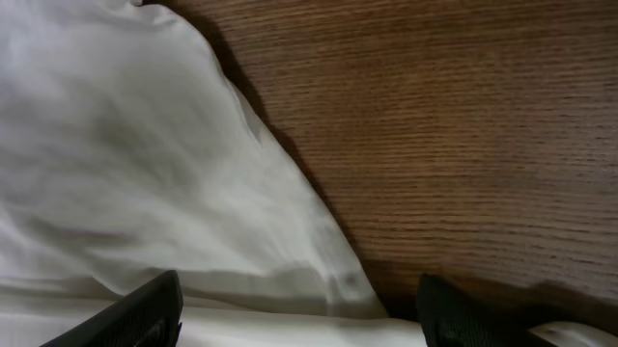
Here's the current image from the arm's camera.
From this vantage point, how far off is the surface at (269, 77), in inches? 5 in
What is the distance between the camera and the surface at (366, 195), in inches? 5 in
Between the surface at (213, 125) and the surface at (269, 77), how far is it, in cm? 4 cm
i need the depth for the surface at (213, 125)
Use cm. 15 cm
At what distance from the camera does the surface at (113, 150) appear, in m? 0.16 m
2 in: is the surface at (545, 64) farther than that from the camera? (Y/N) Y
